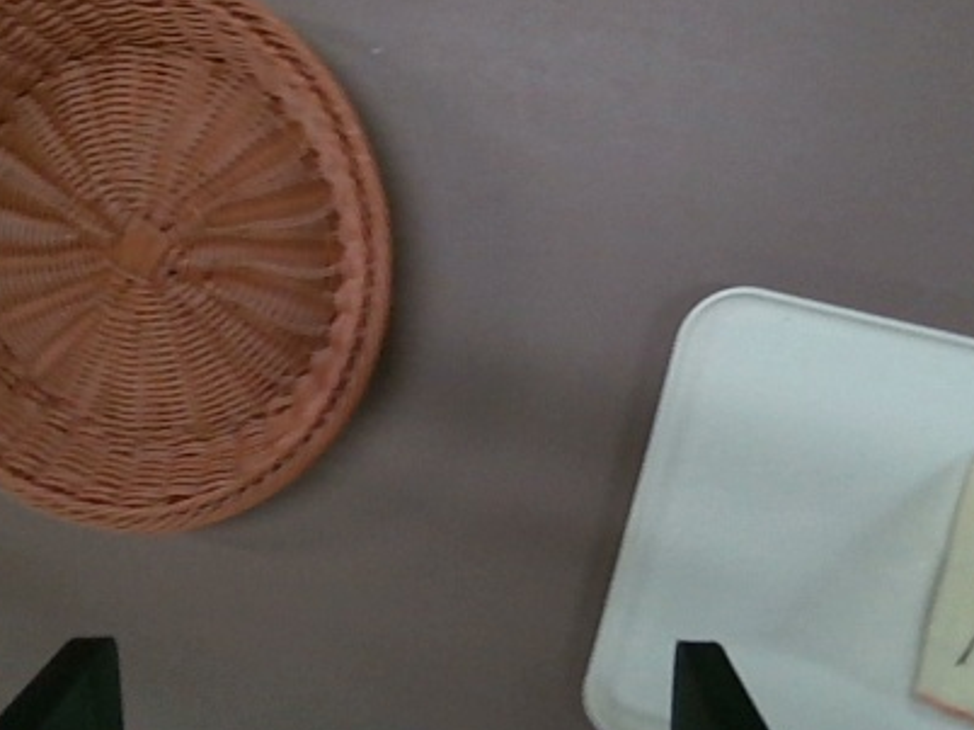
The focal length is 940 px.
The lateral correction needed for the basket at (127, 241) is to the left.
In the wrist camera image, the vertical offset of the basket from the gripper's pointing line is 52 mm up.
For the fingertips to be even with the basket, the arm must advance 368 mm.
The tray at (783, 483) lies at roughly 498 mm from the camera.
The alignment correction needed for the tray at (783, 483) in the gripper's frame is 178 mm right and 74 mm down.
